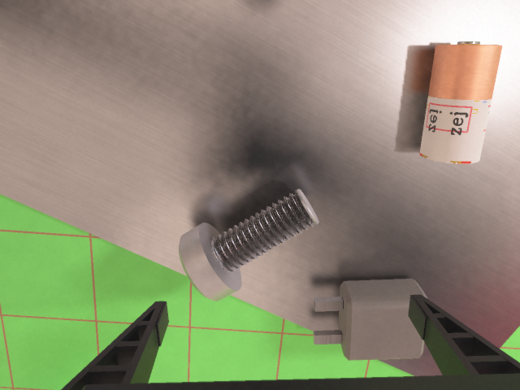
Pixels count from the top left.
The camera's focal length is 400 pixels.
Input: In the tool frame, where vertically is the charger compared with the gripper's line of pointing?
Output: down 3.7 centimetres
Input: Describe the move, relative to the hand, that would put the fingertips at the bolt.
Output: left 2.0 centimetres / up 0.8 centimetres / forward 4.0 centimetres
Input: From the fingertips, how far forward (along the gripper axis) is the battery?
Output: 4.1 centimetres
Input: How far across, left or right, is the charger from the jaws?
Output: right 4.8 centimetres
